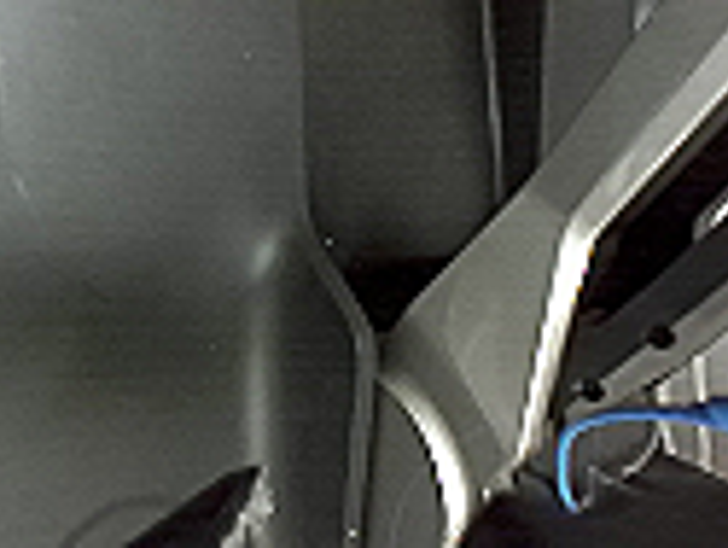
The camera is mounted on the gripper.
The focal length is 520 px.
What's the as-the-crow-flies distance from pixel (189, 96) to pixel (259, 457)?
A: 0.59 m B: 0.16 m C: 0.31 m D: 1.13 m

B: 0.16 m

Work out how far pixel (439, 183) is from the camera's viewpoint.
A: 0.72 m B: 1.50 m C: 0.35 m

C: 0.35 m

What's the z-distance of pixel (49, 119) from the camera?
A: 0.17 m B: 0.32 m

A: 0.17 m

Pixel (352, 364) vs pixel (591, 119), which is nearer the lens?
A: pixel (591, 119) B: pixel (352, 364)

A: pixel (591, 119)

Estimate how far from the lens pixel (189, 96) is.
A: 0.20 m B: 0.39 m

A: 0.20 m

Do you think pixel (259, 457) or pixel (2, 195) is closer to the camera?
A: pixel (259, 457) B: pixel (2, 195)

B: pixel (2, 195)

